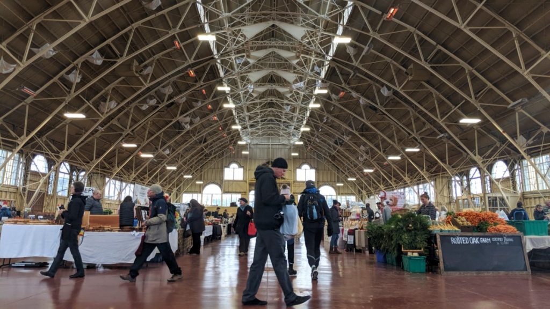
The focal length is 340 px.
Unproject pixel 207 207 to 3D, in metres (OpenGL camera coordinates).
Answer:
(-6.24, -4.94, -31.17)

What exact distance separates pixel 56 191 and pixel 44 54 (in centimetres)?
1067

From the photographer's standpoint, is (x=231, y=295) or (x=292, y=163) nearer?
(x=231, y=295)

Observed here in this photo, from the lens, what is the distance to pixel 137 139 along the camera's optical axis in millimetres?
22641

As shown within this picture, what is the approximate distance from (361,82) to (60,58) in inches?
555

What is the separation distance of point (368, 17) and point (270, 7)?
4.67m

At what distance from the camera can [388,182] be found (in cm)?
3078

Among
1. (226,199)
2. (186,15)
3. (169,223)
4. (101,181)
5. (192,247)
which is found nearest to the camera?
(169,223)

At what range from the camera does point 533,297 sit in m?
4.07

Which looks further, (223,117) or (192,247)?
(223,117)

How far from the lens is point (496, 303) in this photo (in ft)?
12.2

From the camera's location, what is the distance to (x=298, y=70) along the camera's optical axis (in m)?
18.8

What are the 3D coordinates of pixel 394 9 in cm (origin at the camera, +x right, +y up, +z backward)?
(408, 494, -1151)

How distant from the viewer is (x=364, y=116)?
2012 cm

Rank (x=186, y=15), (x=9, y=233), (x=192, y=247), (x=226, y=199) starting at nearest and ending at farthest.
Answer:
1. (x=9, y=233)
2. (x=192, y=247)
3. (x=186, y=15)
4. (x=226, y=199)

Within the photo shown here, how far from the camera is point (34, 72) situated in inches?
498

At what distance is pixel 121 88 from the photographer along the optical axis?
16.6 meters

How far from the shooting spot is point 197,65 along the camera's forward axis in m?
17.4

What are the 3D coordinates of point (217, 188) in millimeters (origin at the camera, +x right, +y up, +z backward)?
(-6017, -3588, -35438)

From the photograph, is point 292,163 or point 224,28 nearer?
point 224,28

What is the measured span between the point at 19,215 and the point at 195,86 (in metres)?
9.98

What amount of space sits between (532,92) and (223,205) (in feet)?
91.4

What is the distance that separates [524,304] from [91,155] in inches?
921
